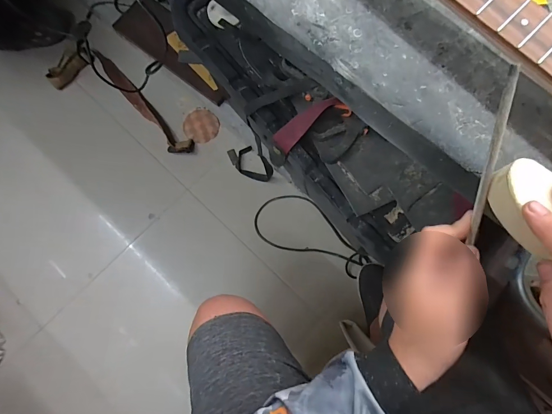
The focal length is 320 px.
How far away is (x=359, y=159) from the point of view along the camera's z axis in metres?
0.696

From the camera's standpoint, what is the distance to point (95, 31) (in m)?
1.295

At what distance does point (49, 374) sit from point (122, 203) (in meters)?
0.646

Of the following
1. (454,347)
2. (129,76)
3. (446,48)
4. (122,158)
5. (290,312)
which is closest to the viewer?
(454,347)

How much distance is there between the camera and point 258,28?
1.348ft

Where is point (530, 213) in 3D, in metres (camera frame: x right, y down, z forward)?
(0.195, 0.005, 0.234)

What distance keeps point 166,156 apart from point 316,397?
97.7 centimetres

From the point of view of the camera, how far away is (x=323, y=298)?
1.013m

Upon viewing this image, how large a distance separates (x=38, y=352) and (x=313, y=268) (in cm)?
87.8

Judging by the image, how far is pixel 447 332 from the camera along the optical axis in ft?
0.949

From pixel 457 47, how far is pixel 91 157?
4.602 ft

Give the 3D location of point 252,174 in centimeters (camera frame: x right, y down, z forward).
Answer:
(-7.7, -11.2, 111.6)

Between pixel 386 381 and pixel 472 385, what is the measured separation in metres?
0.185

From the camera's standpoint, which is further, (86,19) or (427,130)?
(86,19)

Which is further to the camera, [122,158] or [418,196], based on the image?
[122,158]

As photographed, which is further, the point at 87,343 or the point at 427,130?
the point at 87,343

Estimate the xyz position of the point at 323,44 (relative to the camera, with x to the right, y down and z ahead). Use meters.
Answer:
(0.051, -0.171, 0.337)

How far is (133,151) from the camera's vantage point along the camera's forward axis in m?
1.455

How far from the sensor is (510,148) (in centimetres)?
29.8

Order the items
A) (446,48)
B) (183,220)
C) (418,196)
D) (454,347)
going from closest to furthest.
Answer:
(454,347), (446,48), (418,196), (183,220)

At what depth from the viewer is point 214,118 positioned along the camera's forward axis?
1166mm

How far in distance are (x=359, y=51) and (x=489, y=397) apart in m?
0.445

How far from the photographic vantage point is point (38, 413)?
1095 mm
